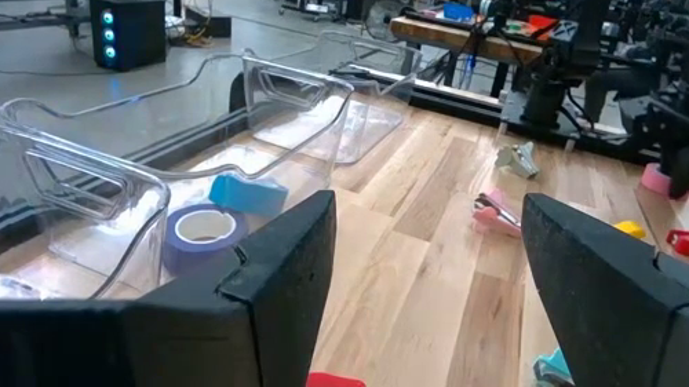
**For the pink stapler remover, what's the left/right correction for the gripper? Answer in centimeters.**
right by 9.3

**For the purple tape roll, what's the left/right correction for the gripper? Answer in centimeters.**
left by 15.1

**The pink stapler remover — depth? Answer in centimeters.**
45.9

**In the gripper frame, how far must I translate up or down so I'm aligned with the purple tape roll? Answer in centimeters.**
down by 12.0

